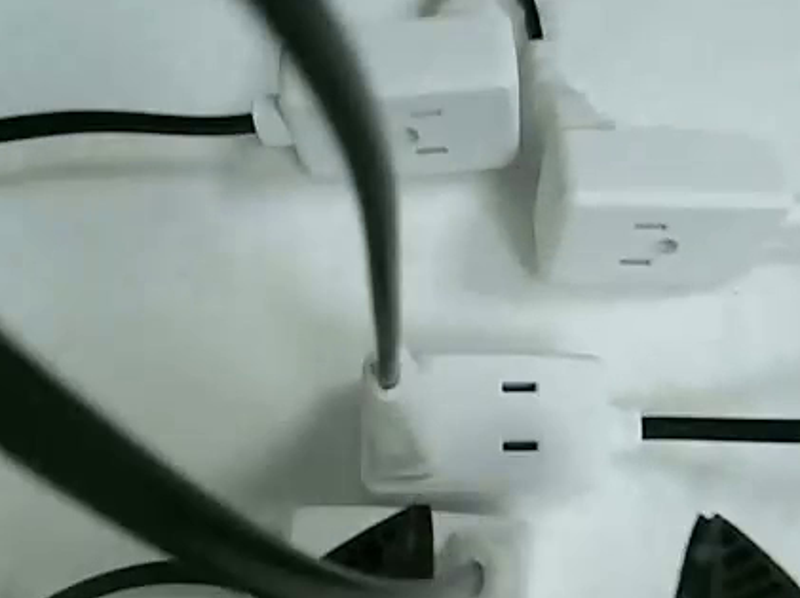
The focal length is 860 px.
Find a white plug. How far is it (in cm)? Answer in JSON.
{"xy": [641, 205], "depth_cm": 17.6}
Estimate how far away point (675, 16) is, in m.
0.22
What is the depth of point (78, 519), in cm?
18.6
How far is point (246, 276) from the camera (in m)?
0.20
